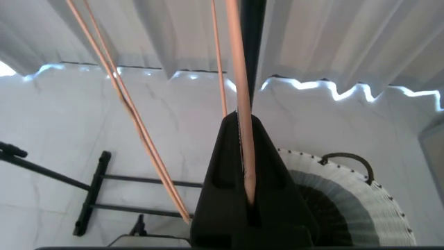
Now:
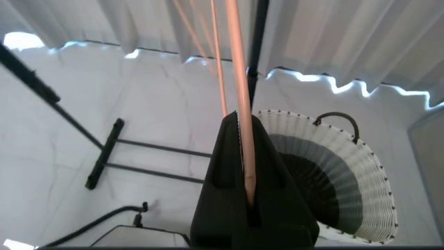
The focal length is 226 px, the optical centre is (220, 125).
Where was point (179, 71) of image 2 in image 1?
[165, 88]
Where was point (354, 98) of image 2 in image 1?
[358, 105]
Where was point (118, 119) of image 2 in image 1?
[104, 152]
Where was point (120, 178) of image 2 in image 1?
[111, 221]
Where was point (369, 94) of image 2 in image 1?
[374, 98]
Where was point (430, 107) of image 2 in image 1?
[441, 108]
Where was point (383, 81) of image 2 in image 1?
[390, 84]
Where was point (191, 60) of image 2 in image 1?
[178, 75]
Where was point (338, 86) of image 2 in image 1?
[339, 92]
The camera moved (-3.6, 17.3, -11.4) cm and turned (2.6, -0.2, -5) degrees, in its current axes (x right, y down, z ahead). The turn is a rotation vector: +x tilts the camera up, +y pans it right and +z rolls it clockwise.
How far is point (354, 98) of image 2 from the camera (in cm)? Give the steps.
Same point in image 1: (358, 105)
Lens distortion: small
With the camera's turn undone = (358, 105) rotated by (-2.6, 0.2, 5) degrees = (360, 127)
Shift in y = 127 - 98 = 29 px
Pixels from centre = 127 - 125 = 2 px
Depth = (focal length × move down - pixels from centre × move ahead) / shift = (226 × 17.3 - 2 × (-11.4)) / 29 = (3909.8 - (-22.8)) / 29 = 3932.6 / 29 = 135.6 cm
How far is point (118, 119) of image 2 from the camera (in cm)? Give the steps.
Same point in image 1: (104, 152)
Lens distortion: small
With the camera's turn undone = (104, 152) rotated by (-2.6, 0.2, 5) degrees = (102, 152)
Shift in y = 152 - 119 = 33 px
Pixels from centre = 152 - 125 = 27 px
Depth = (focal length × move down - pixels from centre × move ahead) / shift = (226 × 17.3 - 27 × (-11.4)) / 33 = (3909.8 - (-307.8)) / 33 = 4217.6 / 33 = 127.8 cm
